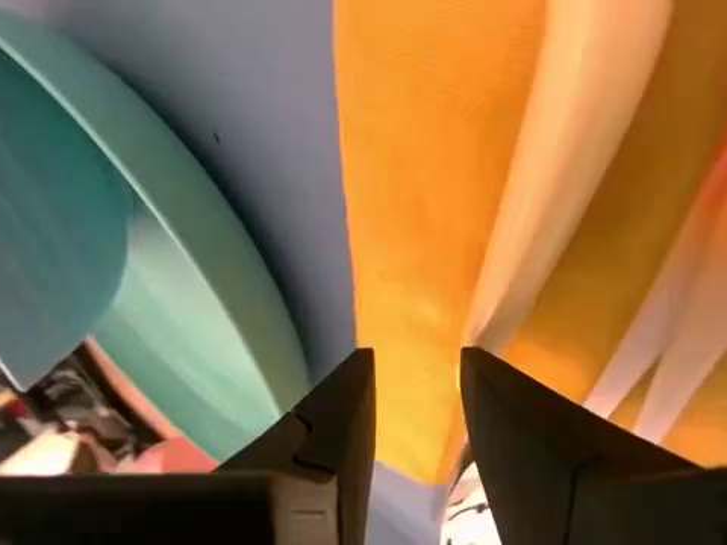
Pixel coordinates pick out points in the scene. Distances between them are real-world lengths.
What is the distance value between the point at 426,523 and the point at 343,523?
0.199 meters

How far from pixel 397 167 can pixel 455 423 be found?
0.091 metres

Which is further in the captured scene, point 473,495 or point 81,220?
point 81,220

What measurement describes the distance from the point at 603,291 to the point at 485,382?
3.3 cm

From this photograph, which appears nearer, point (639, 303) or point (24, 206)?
point (639, 303)

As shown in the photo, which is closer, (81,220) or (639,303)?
(639,303)

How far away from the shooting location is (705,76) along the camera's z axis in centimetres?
6.8

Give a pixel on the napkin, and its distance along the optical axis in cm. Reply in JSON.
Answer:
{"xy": [408, 197], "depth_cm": 11.6}

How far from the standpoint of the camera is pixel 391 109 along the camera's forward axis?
105 millimetres

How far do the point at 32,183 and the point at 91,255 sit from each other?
0.122 ft

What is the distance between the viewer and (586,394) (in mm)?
115

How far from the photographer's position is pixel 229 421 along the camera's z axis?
31.1cm

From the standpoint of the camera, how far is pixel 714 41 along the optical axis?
2.58 inches

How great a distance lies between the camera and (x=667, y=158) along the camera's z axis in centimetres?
7.7

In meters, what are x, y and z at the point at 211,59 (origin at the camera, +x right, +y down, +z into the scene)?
(-0.043, -0.060, 0.139)

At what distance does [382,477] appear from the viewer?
0.786 feet

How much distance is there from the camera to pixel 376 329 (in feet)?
0.506

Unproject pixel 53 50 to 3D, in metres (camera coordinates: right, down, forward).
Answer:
(-0.094, -0.068, 0.149)
